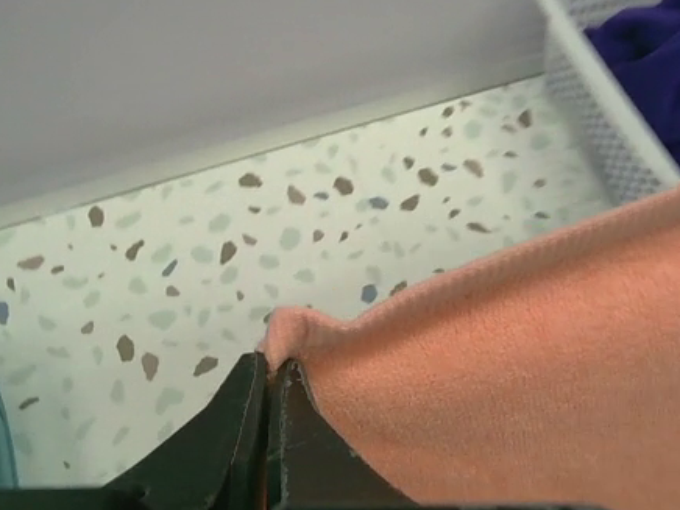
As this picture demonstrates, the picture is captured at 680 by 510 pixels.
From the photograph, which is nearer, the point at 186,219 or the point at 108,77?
the point at 108,77

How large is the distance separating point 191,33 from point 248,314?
0.21m

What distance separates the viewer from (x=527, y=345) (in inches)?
6.32

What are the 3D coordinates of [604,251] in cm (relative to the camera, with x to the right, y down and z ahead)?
(6.6, -0.1, 15.6)

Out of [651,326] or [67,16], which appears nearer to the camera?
[651,326]

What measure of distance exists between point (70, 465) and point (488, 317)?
342 mm

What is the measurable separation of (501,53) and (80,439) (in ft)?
1.57

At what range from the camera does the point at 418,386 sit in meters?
0.16

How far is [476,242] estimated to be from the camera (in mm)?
486

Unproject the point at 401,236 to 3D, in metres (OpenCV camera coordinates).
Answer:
(0.048, -0.015, 0.486)

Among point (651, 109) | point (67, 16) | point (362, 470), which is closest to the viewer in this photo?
point (362, 470)

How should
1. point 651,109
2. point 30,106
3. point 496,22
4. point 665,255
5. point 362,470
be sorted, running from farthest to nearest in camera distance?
point 496,22, point 651,109, point 30,106, point 665,255, point 362,470

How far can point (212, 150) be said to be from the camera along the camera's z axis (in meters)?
0.52

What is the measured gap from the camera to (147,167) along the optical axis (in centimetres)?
51.1

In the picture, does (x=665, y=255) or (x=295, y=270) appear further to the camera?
(x=295, y=270)

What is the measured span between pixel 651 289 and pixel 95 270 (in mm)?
403

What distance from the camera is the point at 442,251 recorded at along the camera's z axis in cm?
48.0

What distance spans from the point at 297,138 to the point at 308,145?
0.01m

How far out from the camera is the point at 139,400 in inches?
16.29

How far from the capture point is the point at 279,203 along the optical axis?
19.53 inches

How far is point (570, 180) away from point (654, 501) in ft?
1.22

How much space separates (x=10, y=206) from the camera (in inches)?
19.09

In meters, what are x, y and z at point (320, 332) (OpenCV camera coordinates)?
(-0.005, 0.019, 0.146)
